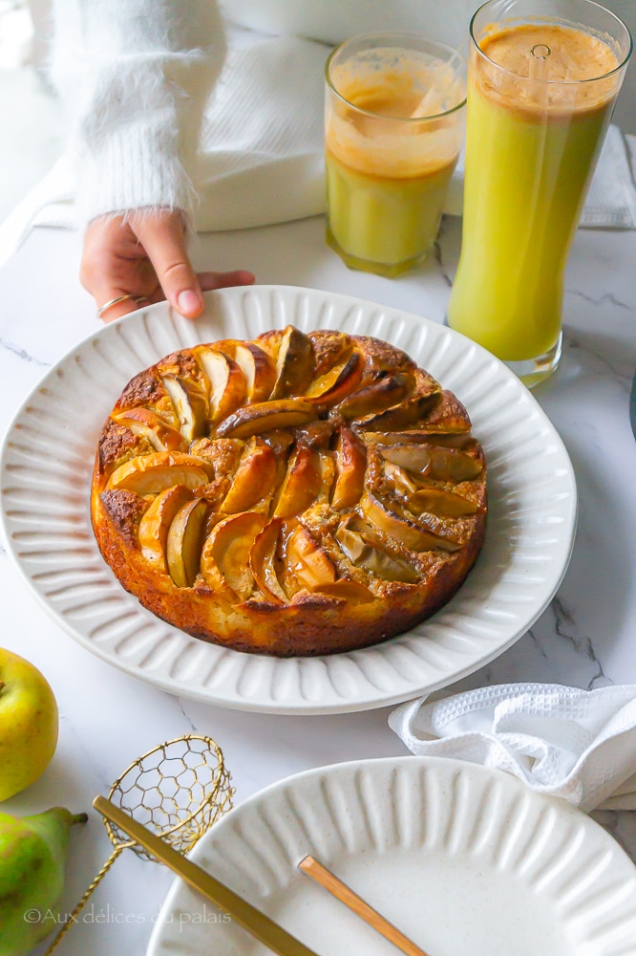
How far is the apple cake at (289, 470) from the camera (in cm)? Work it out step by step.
Edges: (90, 490), (488, 492)
Physical size: about 21.1 cm
Size in pixels = sqrt((488 - 90)^2 + (492 - 490)^2) = 398 px
Focal length: about 2010 px
Depth = focal length * physical size / size in pixels = 2010 * 21.1 / 398 = 106.6 cm
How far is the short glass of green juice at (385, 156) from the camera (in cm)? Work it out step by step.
Edges: (395, 35), (395, 277)
Physical size: about 14.9 cm
Size in pixels = 277 - 35 = 242 px
Depth = focal length * physical size / size in pixels = 2010 * 14.9 / 242 = 123.8 cm
